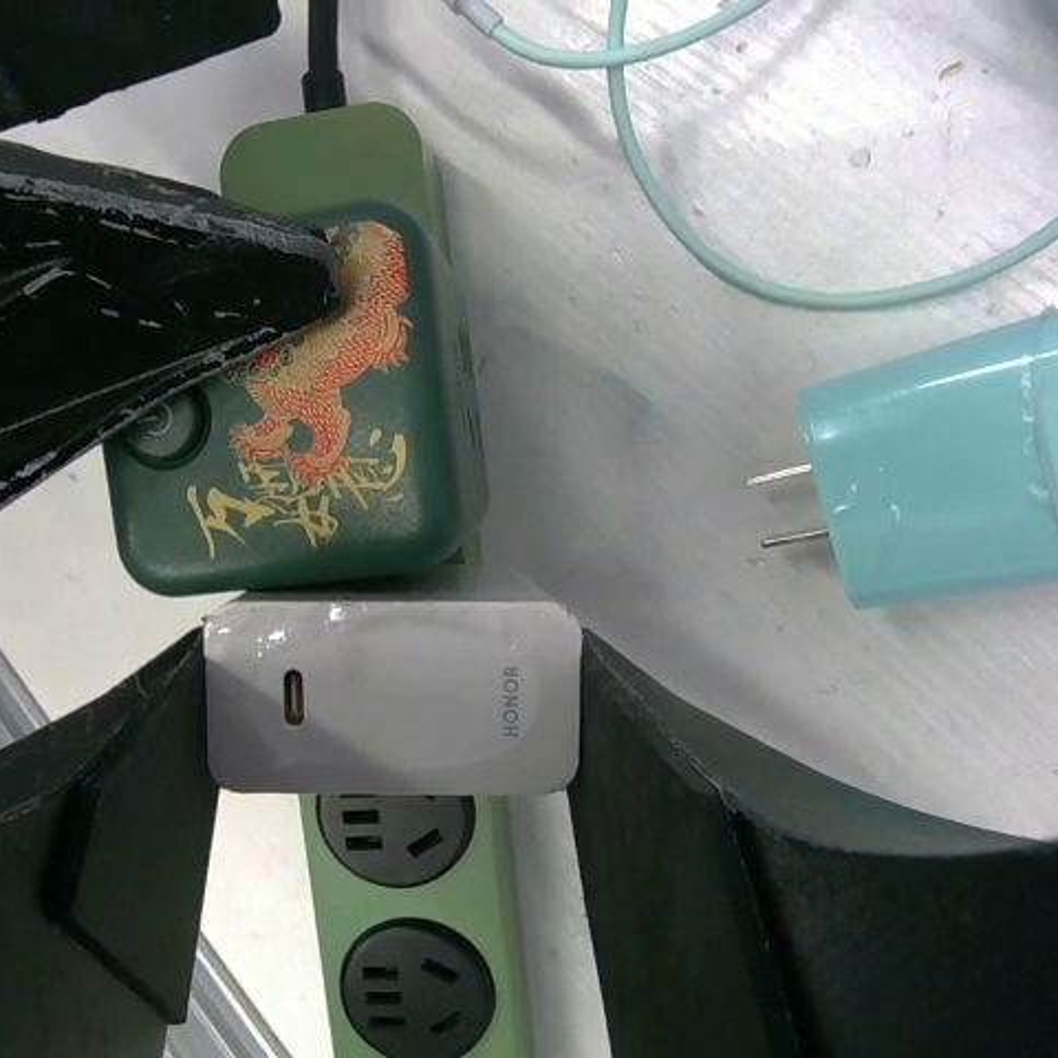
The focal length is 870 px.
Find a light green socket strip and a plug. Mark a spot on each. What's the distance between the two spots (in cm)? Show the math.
Light green socket strip: pixel (309, 164), depth ≈ 18.1 cm
Plug: pixel (951, 450), depth ≈ 13.7 cm
Gap in the image plane ≈ 12.5 cm
Depth gap = 18.1 - 13.7 = 4.4 cm
Total distance = √(gap in the image plane² + depth gap²) = √(12.5² + 4.4²) = 13.3 cm
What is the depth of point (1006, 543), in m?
0.134
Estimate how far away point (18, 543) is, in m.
0.314
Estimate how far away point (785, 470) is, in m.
0.167
